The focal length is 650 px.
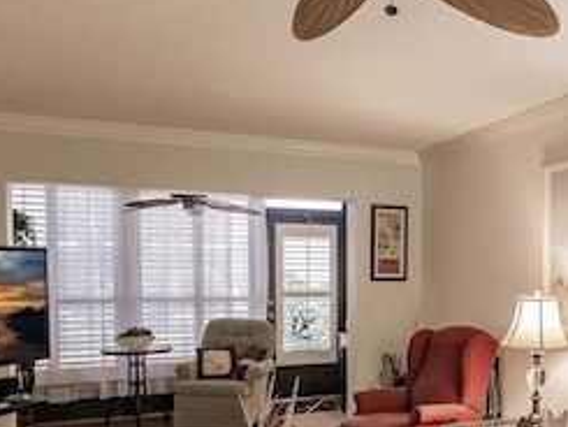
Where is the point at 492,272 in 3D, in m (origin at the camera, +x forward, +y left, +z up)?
(4.58, -1.54, -0.43)

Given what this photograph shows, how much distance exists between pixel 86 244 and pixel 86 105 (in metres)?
2.80

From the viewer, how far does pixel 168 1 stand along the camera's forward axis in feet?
9.31

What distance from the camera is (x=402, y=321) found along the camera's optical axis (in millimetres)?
5785

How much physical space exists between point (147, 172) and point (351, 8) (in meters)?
3.54

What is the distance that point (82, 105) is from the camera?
466cm

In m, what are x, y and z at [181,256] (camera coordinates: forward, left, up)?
(7.39, 1.01, -0.50)

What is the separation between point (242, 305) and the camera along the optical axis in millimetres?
7472

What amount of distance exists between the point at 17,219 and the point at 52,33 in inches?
140

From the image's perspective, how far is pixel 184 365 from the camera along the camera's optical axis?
6307mm

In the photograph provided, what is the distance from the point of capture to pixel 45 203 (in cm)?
703

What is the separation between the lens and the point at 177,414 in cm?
606

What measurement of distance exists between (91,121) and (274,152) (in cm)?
132

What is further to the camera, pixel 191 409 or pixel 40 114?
pixel 191 409

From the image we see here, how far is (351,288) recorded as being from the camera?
18.9 ft

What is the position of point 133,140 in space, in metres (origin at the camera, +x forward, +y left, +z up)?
(5.28, 1.03, 0.50)

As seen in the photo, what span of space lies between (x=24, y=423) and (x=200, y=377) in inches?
60.3

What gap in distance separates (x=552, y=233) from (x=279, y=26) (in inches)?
81.7

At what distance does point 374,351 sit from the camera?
5.68 meters

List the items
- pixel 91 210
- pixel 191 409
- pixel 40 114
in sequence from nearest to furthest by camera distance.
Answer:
pixel 40 114
pixel 191 409
pixel 91 210

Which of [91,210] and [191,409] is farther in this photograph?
[91,210]

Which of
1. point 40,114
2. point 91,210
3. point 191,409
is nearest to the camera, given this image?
point 40,114
